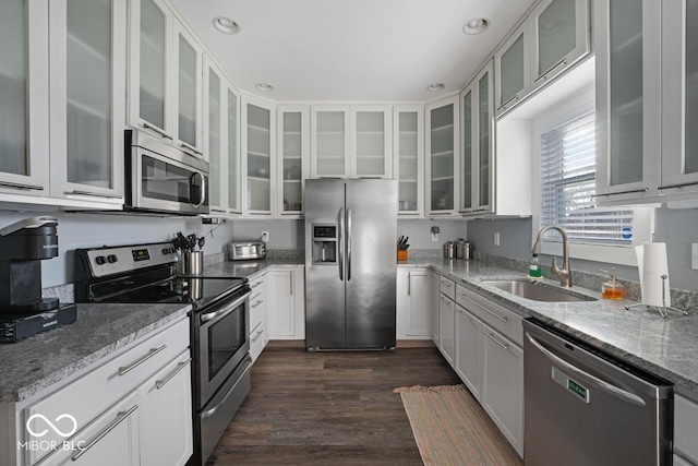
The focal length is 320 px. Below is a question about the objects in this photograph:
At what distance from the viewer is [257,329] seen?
283cm

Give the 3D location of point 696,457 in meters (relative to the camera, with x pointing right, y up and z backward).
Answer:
(0.86, -0.55, -0.79)

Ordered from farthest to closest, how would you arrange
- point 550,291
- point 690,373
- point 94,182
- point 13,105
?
point 550,291 > point 94,182 > point 13,105 > point 690,373

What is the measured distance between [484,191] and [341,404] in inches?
79.8

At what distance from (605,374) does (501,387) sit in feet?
2.85

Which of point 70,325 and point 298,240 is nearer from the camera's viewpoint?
point 70,325

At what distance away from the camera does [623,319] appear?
4.18 feet

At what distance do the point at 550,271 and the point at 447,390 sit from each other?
1178 millimetres

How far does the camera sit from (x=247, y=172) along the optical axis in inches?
130

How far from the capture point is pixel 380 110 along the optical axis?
347 centimetres

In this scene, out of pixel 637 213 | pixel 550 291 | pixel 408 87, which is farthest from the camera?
pixel 408 87

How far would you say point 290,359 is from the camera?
3070 mm

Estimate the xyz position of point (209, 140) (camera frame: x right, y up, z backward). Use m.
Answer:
(-1.12, 0.74, -2.56)

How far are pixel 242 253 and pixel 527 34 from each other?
303 cm

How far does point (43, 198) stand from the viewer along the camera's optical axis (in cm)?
111

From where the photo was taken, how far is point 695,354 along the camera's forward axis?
92cm

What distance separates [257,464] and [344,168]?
2.66m

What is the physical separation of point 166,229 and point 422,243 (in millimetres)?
2702

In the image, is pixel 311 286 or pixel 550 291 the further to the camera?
pixel 311 286

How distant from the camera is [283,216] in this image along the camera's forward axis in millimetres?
3508

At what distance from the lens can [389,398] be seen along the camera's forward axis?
2.37 metres

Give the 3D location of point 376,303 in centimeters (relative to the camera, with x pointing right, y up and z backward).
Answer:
(28, -71, -320)

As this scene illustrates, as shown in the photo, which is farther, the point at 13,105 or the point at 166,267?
the point at 166,267
